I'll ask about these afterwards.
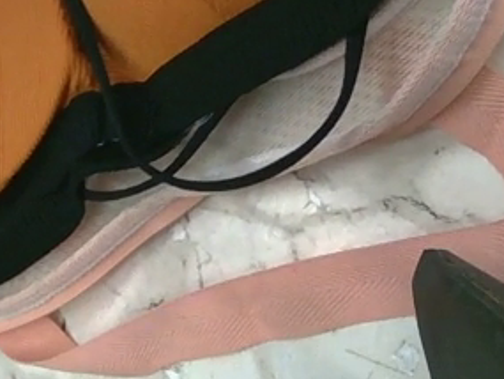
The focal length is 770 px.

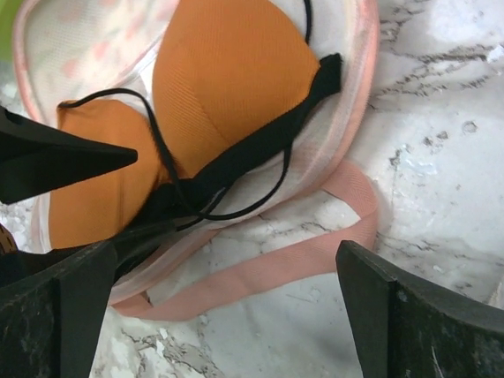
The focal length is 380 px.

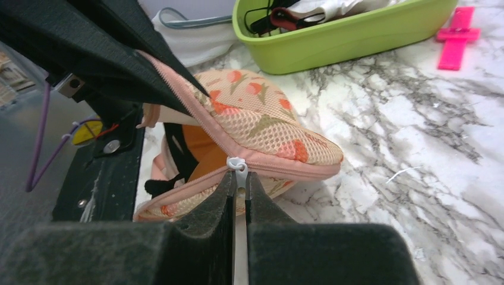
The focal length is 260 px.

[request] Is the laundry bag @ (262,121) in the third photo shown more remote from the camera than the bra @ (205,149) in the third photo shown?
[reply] no
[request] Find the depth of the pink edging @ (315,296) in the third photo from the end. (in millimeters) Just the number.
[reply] 206
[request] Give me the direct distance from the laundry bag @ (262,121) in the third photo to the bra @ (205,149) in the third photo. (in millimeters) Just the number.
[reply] 77
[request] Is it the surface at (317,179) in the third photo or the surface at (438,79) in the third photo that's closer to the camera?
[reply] surface at (317,179) in the third photo
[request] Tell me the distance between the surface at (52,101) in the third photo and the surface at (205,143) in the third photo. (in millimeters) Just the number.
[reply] 602
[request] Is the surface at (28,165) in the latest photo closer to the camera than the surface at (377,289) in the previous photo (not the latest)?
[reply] no
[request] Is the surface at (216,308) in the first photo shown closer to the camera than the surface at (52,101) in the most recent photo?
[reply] yes
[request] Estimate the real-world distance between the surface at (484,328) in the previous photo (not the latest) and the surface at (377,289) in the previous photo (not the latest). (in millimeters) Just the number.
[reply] 42
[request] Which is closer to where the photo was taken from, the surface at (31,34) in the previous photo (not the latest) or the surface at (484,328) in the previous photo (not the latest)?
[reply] surface at (484,328) in the previous photo (not the latest)
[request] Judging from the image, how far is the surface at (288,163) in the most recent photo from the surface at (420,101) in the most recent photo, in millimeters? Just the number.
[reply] 265
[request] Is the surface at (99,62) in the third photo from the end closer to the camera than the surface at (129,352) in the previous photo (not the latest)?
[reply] yes
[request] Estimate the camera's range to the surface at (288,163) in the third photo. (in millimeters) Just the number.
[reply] 152
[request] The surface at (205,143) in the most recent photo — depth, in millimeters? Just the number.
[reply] 208
